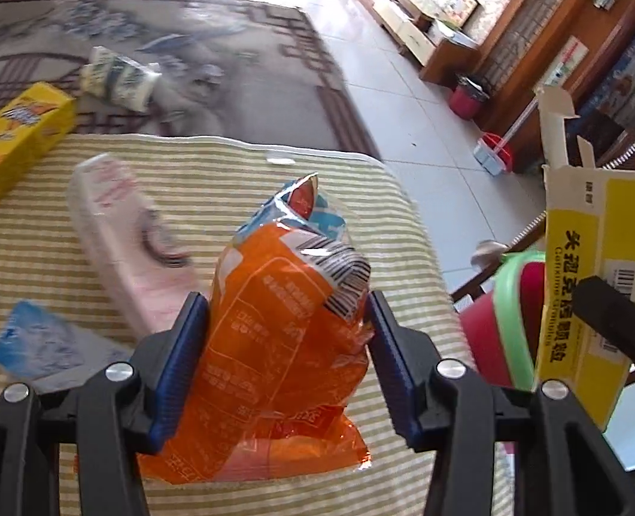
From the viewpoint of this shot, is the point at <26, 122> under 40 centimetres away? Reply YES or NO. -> YES
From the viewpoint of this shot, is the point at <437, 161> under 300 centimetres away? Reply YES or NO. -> YES
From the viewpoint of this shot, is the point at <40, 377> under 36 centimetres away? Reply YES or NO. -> YES
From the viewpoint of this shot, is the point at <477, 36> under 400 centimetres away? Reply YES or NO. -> YES
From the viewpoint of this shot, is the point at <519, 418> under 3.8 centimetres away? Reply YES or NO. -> NO
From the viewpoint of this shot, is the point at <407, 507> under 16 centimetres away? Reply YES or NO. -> NO
